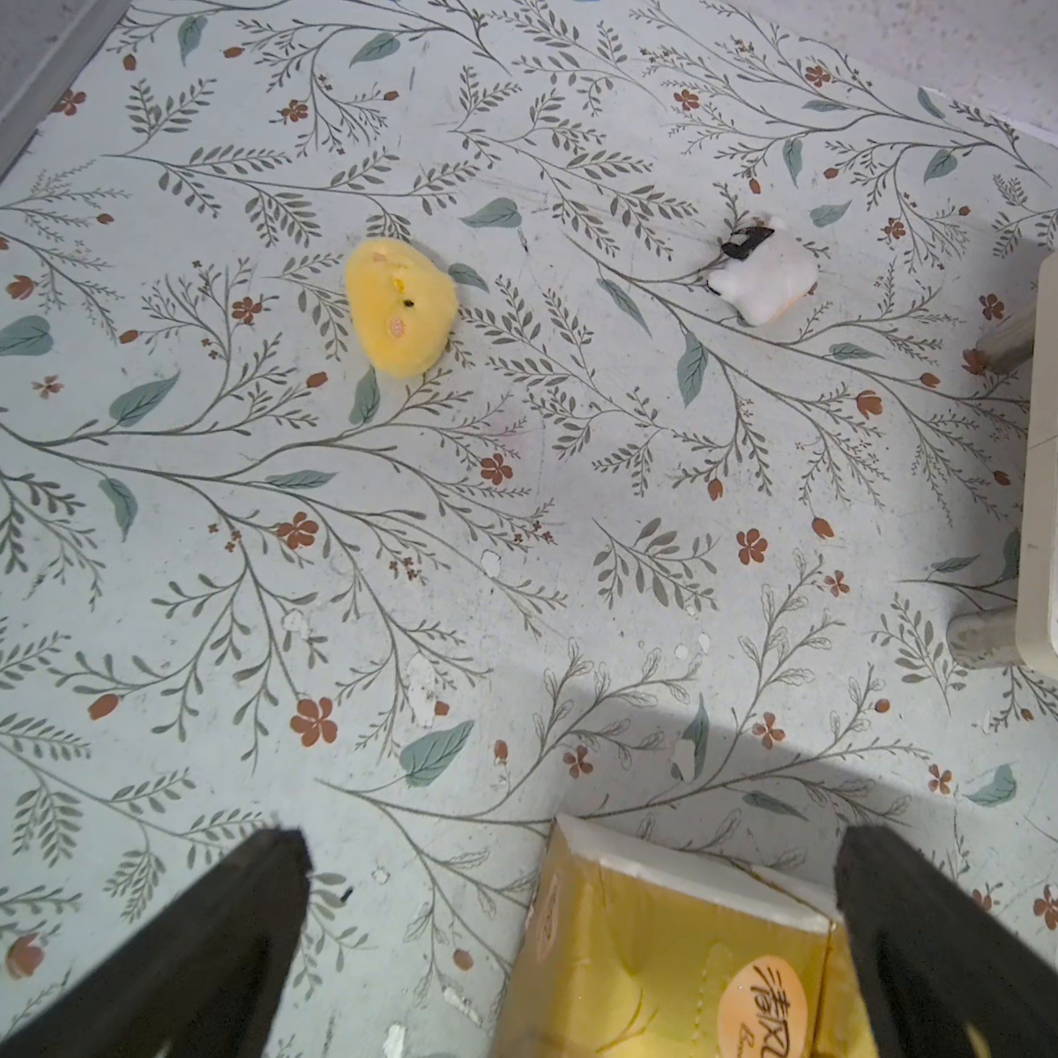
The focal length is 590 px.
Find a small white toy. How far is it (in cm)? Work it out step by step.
Location: (766, 273)
Opposite edges: (728, 301), (797, 240)
Span in the image = sqrt((797 - 728)^2 + (301 - 240)^2) = 92 px
True span ≈ 4.5 cm
Distance = focal length * true span / span in the image = 590 * 4.5 / 92 = 28.9 cm
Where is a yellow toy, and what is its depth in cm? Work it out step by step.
Location: (402, 295)
Opposite edges: (392, 241), (415, 376)
Span in the image = sqrt((415 - 392)^2 + (376 - 241)^2) = 137 px
True span ≈ 5.9 cm
Distance = focal length * true span / span in the image = 590 * 5.9 / 137 = 25.4 cm
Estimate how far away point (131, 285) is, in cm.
27.4
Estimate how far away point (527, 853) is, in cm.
23.7
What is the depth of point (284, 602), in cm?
24.8
